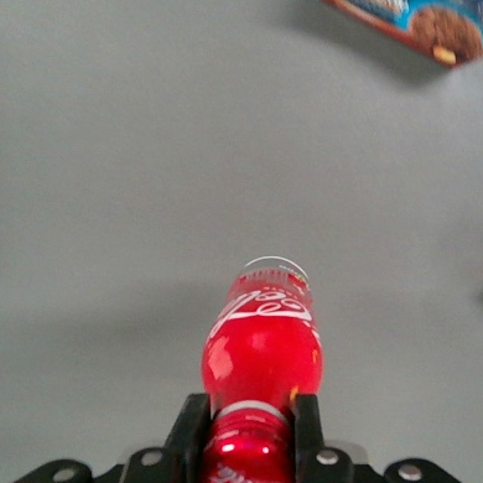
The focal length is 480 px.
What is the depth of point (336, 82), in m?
0.47
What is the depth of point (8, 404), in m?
0.51
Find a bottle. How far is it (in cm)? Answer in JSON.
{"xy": [263, 352], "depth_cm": 18.1}
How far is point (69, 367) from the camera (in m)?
0.50
